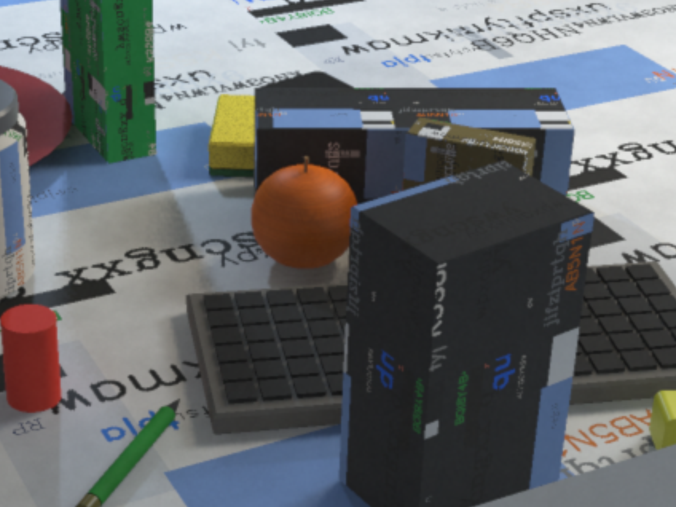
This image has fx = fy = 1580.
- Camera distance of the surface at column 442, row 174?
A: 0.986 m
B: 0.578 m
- A
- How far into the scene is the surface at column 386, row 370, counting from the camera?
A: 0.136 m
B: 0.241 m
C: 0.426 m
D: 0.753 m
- D
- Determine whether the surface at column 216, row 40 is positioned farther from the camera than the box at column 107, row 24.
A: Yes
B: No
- A
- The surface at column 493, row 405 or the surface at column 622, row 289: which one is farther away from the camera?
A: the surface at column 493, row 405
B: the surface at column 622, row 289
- B
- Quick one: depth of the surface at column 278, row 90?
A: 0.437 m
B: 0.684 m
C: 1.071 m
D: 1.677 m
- C
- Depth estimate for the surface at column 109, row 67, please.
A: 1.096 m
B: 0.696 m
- A
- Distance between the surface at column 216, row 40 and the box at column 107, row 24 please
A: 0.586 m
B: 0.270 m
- B
